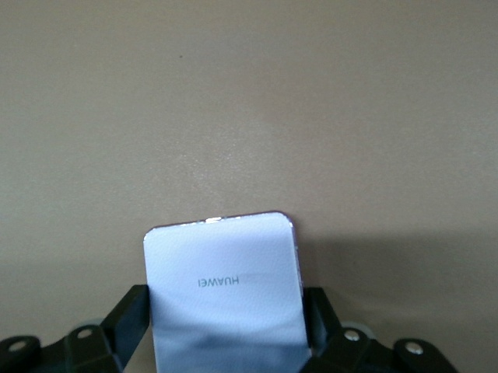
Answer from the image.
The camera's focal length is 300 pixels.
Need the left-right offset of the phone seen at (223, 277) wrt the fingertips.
0.002 m to the left.
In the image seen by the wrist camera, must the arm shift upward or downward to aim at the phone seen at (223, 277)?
Up.
